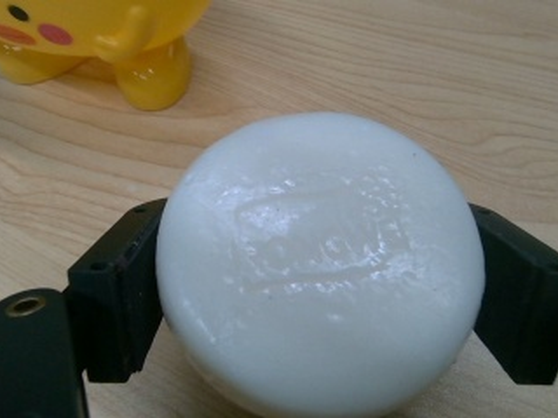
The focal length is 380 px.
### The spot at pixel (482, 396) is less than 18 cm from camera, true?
yes

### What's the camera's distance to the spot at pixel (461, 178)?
~14.3 cm

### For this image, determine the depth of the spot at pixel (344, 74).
~16.9 cm

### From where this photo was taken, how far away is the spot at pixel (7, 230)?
~13.3 cm

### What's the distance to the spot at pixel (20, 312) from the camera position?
~6.1 cm

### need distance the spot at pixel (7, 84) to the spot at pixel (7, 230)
~7.6 cm

